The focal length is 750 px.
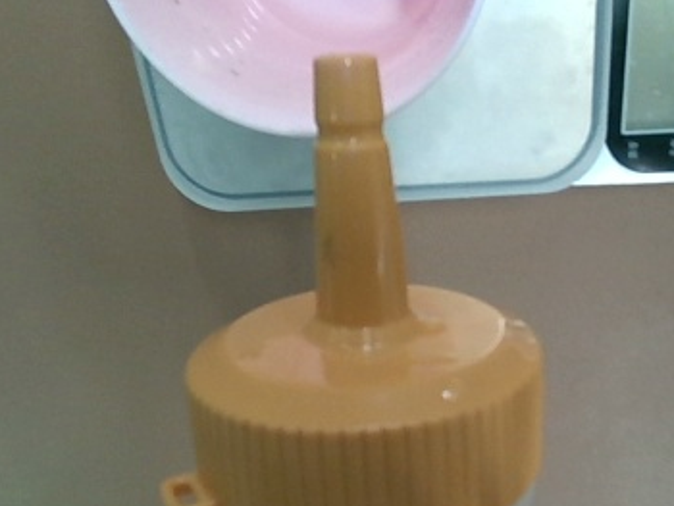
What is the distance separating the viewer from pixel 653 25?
0.770 ft

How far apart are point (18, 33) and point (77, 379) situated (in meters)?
0.149

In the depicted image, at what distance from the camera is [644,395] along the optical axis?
12.37 inches

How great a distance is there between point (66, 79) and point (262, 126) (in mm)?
162

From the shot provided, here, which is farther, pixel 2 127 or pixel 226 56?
pixel 2 127

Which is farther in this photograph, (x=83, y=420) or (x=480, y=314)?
(x=83, y=420)

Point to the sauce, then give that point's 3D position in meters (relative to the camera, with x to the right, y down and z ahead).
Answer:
(366, 451), at (0.004, 0.024, 0.088)

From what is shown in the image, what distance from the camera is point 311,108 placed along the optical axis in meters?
0.168

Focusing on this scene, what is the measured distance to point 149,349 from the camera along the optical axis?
34.2 centimetres

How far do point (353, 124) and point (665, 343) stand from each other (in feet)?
0.831

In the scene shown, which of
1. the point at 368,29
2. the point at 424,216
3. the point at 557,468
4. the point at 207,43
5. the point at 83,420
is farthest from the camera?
the point at 83,420

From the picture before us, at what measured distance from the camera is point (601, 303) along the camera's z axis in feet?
0.983

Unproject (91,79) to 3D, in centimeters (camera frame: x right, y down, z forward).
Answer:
(-8.7, -6.2, 29.4)

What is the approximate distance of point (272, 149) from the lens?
0.841 ft

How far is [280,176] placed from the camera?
260 millimetres

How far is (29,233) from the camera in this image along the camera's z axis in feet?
1.068

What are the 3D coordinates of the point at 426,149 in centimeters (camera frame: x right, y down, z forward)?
(3.0, -3.4, 24.8)

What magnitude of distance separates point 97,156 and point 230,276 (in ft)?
0.220
